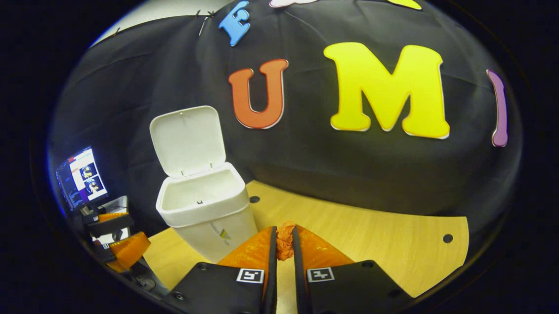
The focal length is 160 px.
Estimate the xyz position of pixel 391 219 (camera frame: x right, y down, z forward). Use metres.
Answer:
(0.406, 0.262, 0.432)

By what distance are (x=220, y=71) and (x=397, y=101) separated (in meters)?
0.703

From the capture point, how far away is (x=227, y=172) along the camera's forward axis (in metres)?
0.403

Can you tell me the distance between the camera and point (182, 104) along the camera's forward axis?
67.9 cm

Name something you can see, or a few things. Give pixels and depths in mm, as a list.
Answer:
- small crumpled paper [284, 234]: 116 mm
- bin [205, 210]: 240 mm

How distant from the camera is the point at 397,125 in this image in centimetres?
33.3

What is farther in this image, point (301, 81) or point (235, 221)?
point (301, 81)

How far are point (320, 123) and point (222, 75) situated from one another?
0.502m

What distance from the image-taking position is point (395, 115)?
32.6cm

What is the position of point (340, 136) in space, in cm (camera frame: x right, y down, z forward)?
(18.3, -7.0, 45.0)

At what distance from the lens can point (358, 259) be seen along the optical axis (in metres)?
0.319

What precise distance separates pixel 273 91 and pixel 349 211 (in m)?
0.578

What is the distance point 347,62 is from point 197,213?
21.45 inches

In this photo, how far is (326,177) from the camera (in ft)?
1.764

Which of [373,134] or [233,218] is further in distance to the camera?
[373,134]

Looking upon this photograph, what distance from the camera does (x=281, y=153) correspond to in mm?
605

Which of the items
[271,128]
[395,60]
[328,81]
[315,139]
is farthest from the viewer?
[271,128]

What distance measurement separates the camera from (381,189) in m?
0.438
